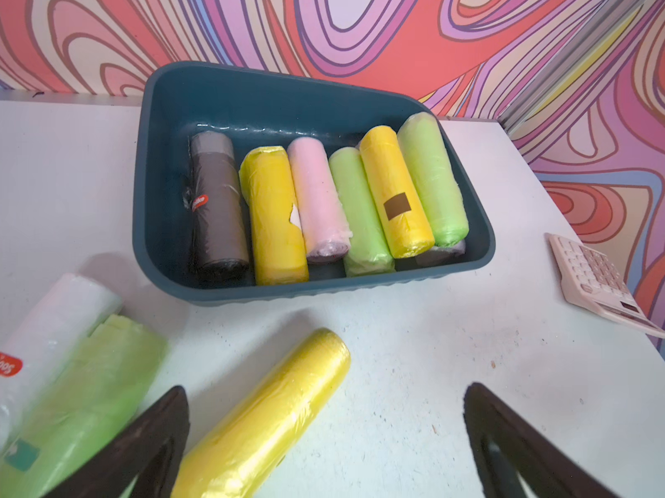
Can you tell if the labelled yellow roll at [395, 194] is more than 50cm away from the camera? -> Nope.
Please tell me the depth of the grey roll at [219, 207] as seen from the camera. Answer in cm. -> 25.9
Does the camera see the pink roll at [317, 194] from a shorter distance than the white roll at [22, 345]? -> Nope.
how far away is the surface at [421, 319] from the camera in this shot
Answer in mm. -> 326
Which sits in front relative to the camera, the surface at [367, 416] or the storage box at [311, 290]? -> storage box at [311, 290]
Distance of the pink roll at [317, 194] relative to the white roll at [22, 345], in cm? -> 24.4
